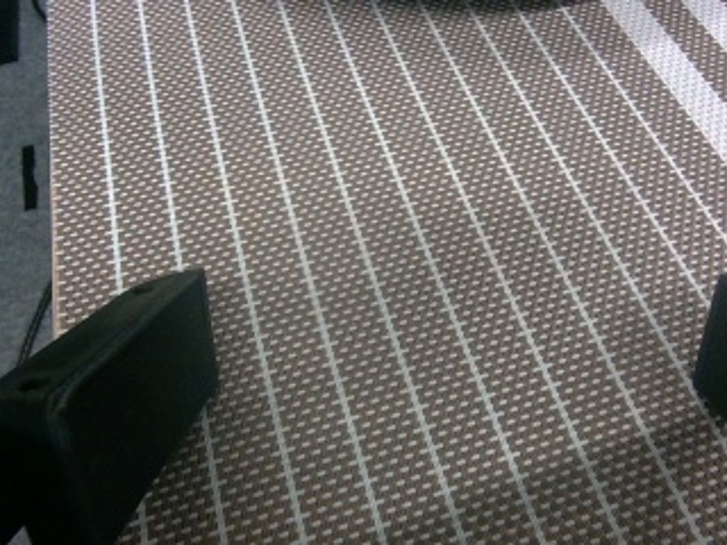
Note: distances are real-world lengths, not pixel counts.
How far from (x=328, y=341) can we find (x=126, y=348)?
42mm

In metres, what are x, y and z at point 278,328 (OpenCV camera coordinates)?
(-0.017, 0.011, 0.102)

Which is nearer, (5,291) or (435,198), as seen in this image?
(435,198)

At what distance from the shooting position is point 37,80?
100.0 cm

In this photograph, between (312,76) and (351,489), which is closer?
(351,489)

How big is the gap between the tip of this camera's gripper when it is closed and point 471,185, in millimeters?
29

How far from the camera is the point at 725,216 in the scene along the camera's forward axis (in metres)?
0.10

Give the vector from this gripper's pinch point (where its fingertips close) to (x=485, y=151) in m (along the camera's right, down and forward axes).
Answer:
(0.009, -0.037, 0.005)

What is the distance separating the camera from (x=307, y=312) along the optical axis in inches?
4.06

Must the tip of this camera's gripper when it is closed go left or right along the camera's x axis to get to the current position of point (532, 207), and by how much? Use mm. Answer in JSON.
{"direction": "right", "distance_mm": 19}

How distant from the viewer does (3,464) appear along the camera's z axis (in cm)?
5.7

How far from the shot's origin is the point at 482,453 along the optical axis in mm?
88

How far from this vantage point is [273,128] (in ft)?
0.41

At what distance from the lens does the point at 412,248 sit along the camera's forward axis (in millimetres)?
108

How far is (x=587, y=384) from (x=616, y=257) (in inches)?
1.17

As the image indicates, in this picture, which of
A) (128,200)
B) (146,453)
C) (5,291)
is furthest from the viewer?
(5,291)

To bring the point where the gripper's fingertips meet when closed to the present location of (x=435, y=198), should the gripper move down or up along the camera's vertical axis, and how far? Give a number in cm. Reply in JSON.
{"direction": "up", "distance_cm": 2.5}

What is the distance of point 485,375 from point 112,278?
0.265ft

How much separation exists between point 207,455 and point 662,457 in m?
0.08

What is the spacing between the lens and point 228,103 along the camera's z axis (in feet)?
0.43

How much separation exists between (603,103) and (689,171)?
27 mm

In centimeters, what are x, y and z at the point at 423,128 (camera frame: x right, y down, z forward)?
(1.5, -3.6, 12.2)

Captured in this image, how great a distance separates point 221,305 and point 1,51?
1.23 metres

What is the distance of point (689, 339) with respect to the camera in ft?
0.31

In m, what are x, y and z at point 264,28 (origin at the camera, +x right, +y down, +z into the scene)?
(-0.028, -0.069, 0.142)

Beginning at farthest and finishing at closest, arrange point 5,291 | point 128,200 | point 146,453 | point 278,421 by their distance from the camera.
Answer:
point 5,291 → point 128,200 → point 278,421 → point 146,453

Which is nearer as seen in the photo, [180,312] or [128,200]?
[180,312]
